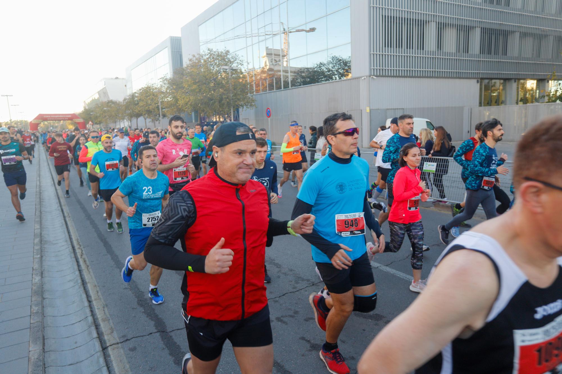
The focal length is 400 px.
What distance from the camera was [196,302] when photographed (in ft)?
7.53

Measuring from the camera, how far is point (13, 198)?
9.22 metres

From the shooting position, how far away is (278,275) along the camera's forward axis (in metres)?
5.58

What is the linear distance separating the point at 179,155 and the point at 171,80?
113 ft

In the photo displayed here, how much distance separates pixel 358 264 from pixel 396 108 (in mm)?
23821

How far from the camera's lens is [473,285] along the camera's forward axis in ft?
3.60

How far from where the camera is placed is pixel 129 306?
15.7 feet

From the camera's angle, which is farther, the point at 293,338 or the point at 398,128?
the point at 398,128

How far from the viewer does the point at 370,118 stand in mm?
24578

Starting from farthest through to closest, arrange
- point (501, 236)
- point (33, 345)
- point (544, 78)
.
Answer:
point (544, 78) > point (33, 345) > point (501, 236)

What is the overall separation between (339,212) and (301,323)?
5.15 feet

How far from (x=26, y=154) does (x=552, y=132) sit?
38.5ft

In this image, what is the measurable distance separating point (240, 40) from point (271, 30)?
5.54 m

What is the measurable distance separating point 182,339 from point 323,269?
1746 mm

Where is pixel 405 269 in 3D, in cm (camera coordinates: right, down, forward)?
(175, 115, 555)

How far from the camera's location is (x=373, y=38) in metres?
23.9

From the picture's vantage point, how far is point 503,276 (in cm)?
113

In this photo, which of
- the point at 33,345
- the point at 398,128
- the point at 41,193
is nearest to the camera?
the point at 33,345

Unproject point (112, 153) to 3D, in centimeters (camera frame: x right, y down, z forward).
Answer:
(-368, -73, 869)

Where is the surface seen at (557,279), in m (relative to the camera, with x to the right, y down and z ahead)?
(0.88, 0.29, 1.26)

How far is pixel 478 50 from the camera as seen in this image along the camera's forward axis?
28500mm

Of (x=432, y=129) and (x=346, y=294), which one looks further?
(x=432, y=129)

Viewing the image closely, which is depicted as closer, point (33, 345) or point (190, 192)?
point (190, 192)
